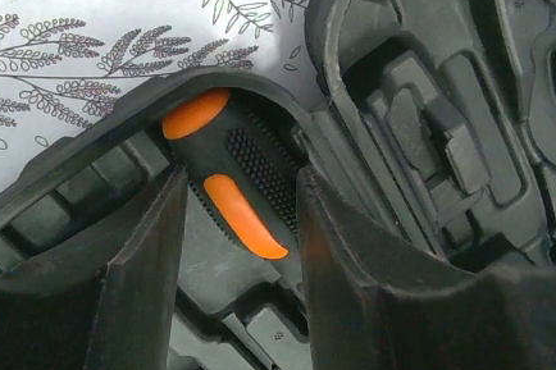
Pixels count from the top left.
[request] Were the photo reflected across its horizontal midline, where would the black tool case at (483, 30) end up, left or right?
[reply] right
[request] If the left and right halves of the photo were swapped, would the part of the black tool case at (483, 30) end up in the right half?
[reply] no
